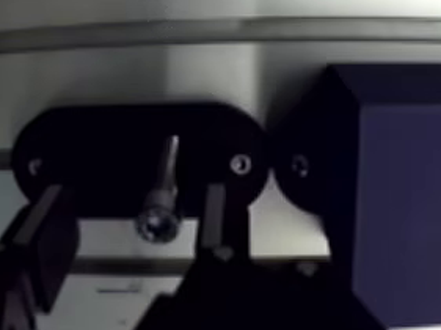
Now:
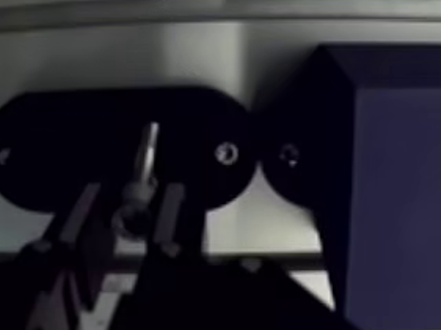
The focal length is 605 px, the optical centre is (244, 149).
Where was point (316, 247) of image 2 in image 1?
[325, 251]
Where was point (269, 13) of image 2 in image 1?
[282, 35]
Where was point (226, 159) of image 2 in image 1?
[240, 169]
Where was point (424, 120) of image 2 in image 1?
[421, 134]
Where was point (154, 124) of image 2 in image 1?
[175, 138]
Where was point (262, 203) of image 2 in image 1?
[275, 209]
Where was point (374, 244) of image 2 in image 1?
[376, 245]
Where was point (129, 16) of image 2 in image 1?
[153, 37]
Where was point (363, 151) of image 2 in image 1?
[366, 162]
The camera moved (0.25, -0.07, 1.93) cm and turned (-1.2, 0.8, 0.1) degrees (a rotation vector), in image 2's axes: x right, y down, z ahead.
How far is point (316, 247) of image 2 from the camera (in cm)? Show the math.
Same point in image 1: (325, 251)
Lens distortion: small
Corrected for the turn = (325, 251) rotated by (1.2, -0.8, -0.1) degrees = (316, 238)
Parallax in y = 238 - 247 = -9 px, too small to triangulate
Depth by eye: about 23.8 cm
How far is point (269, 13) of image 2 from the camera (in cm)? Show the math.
Same point in image 1: (282, 35)
Lens distortion: small
Corrected for the turn = (282, 35) rotated by (1.2, -0.8, -0.1) degrees = (273, 22)
Parallax in y = 22 - 13 = 9 px, too small to triangulate
Depth by eye: about 21.3 cm
